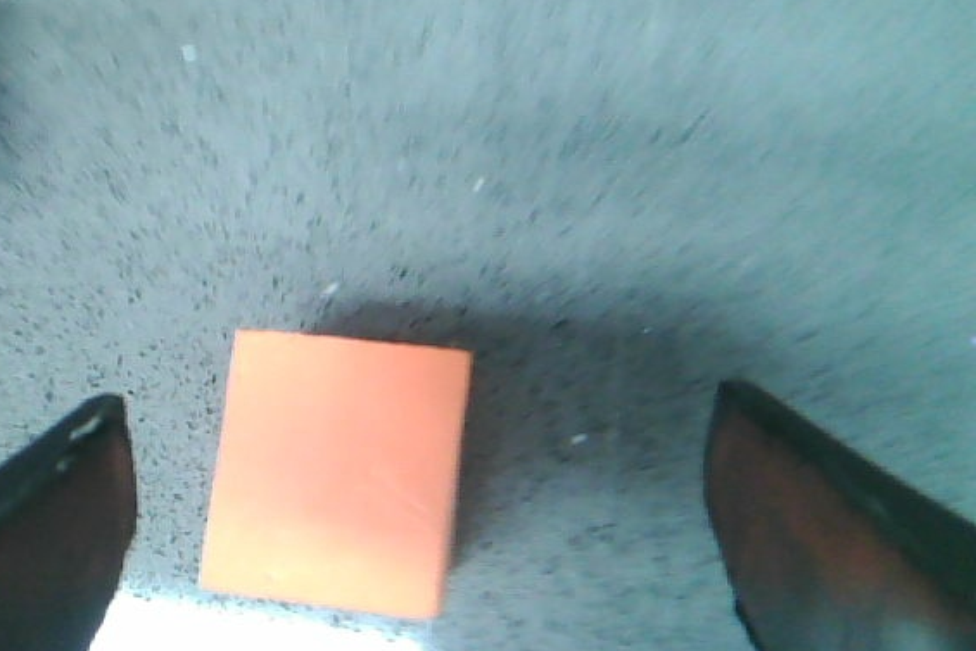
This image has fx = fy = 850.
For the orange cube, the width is 5.7 centimeters.
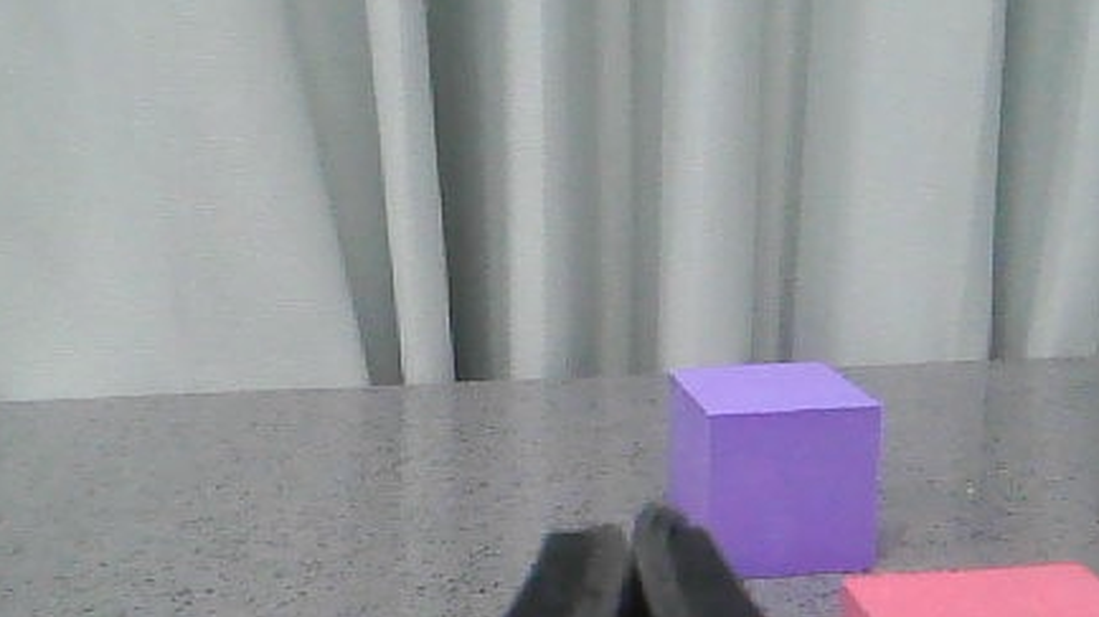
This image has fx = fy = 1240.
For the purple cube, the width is 7.4 centimeters.
